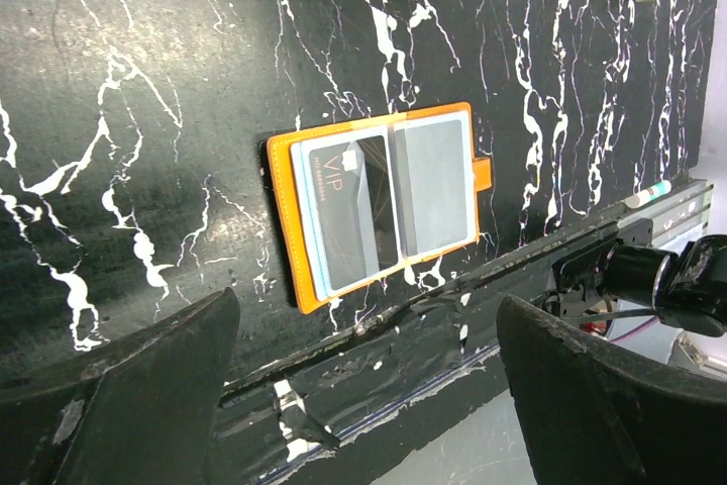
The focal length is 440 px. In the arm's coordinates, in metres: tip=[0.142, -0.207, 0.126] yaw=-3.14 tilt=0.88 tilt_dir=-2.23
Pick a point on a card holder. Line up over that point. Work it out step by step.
Card holder: pixel (377, 177)
Where the gripper would land: (241, 241)
Offset right in the image ≈ 0.083 m
Offset up in the image ≈ 0.032 m
Image right, in the arm's axes = (cos(yaw), sin(yaw)) = (cos(-3.14), sin(-3.14)) = (-1.000, -0.002)
Image up, in the arm's axes = (-sin(yaw), cos(yaw)) = (0.002, -1.000)
Move = offset right * image right + offset up * image up = 0.083 * (-1.000, -0.002) + 0.032 * (0.002, -1.000) = (-0.083, -0.032) m
Target = tip + move = (0.142, -0.207) + (-0.083, -0.032) = (0.059, -0.239) m
Distance to move = sqrt((-0.083)^2 + (-0.032)^2) = 0.089 m
Lined up already (within 0.02 m)? 0.089 >= 0.02, so no
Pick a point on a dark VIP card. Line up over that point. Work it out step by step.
Dark VIP card: pixel (347, 164)
Where the gripper would land: (241, 241)
Offset right in the image ≈ 0.061 m
Offset up in the image ≈ 0.040 m
Image right, in the arm's axes = (cos(yaw), sin(yaw)) = (cos(-3.14), sin(-3.14)) = (-1.000, -0.002)
Image up, in the arm's axes = (-sin(yaw), cos(yaw)) = (0.002, -1.000)
Move = offset right * image right + offset up * image up = 0.061 * (-1.000, -0.002) + 0.040 * (0.002, -1.000) = (-0.061, -0.040) m
Target = tip + move = (0.142, -0.207) + (-0.061, -0.040) = (0.081, -0.247) m
Distance to move = sqrt((-0.061)^2 + (-0.040)^2) = 0.073 m
Lined up already (within 0.02 m)? 0.073 >= 0.02, so no
